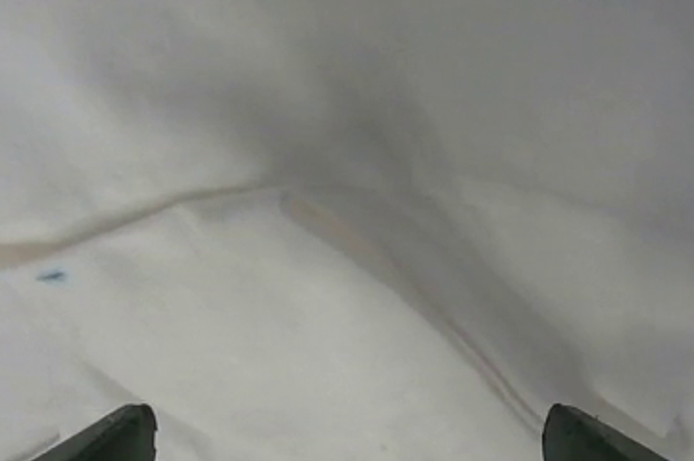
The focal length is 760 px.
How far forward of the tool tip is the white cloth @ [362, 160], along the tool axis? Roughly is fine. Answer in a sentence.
Measured along the approach axis, the fingertips are short of the white cloth @ [362, 160] by 7 cm.
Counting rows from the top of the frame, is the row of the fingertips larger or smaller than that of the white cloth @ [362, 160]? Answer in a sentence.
The row number is larger for the fingertips.
